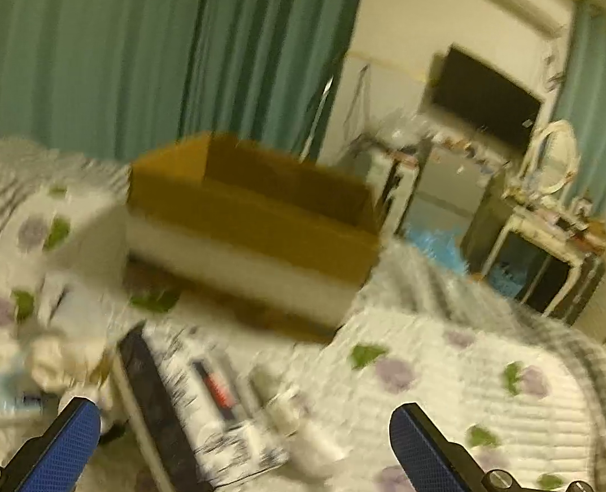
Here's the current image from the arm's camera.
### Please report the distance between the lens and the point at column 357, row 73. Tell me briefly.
Looks like 187.7 centimetres.

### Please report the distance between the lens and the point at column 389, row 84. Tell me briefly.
Looks like 187.5 centimetres.

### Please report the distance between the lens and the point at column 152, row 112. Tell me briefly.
Looks like 160.5 centimetres.

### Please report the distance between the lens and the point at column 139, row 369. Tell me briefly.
Looks like 17.5 centimetres.

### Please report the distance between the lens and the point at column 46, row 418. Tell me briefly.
Looks like 18.9 centimetres.

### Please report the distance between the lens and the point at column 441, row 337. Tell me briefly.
Looks like 36.0 centimetres.

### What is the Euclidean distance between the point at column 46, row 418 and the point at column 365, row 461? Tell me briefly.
Looks like 25.6 centimetres.

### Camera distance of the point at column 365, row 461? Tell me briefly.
23.0 centimetres from the camera.

